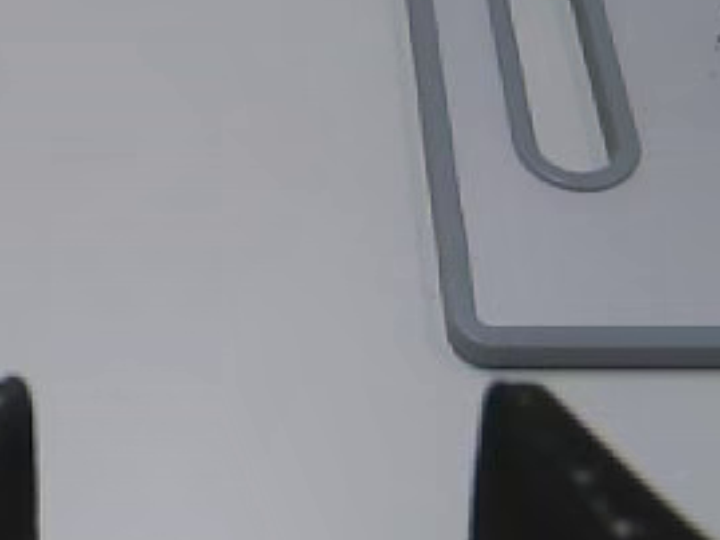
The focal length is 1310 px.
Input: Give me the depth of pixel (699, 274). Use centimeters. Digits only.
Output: 40.8
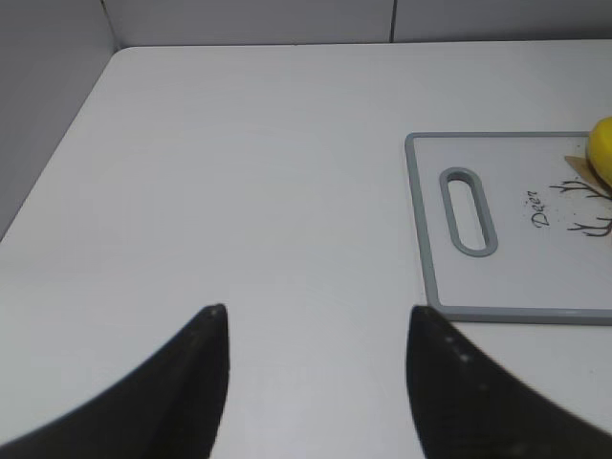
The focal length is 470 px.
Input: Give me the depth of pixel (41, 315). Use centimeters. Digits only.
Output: 39.5
